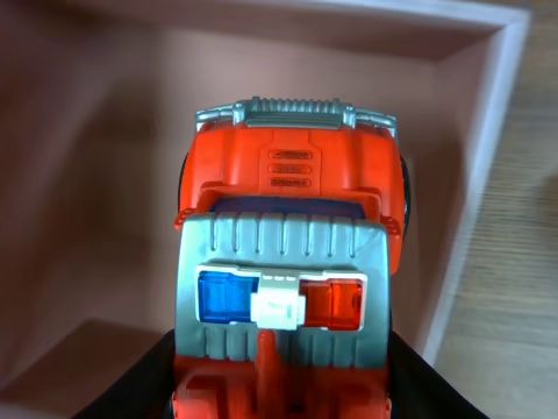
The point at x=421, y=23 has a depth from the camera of 7 inches.
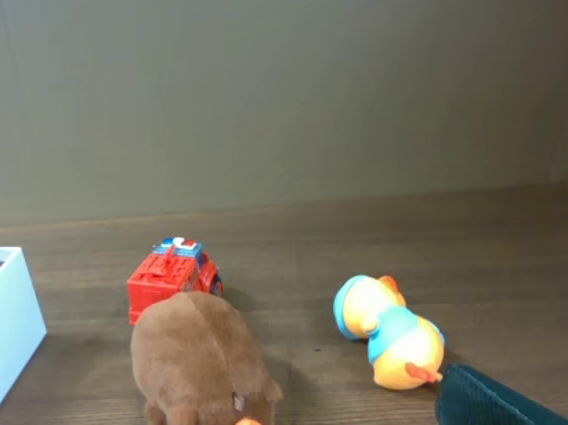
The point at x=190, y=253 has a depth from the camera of 15 inches.
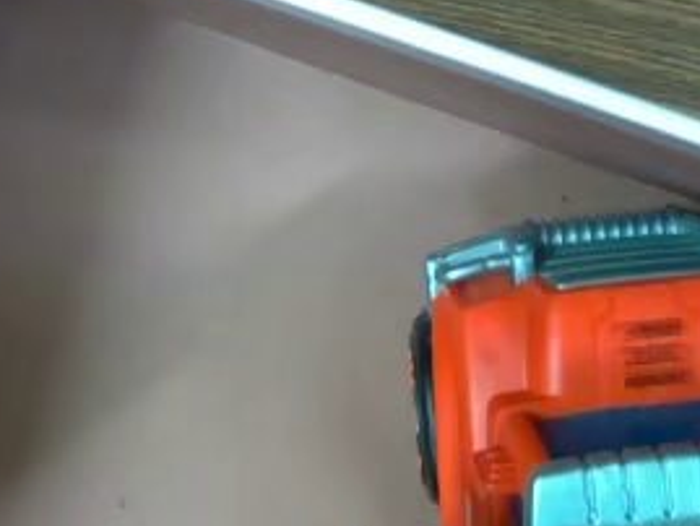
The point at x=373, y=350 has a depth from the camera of 6 inches.
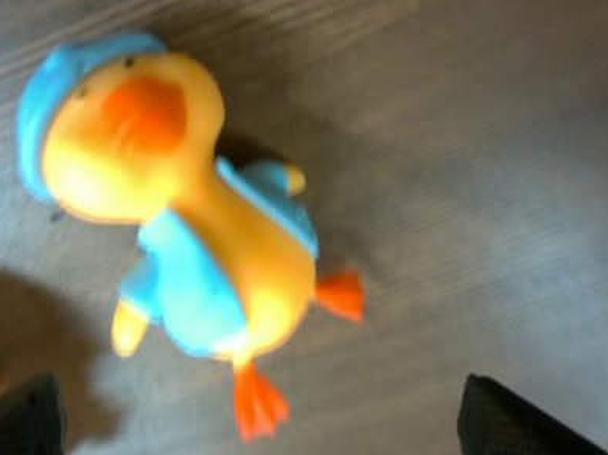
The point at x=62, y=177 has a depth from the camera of 5 inches.
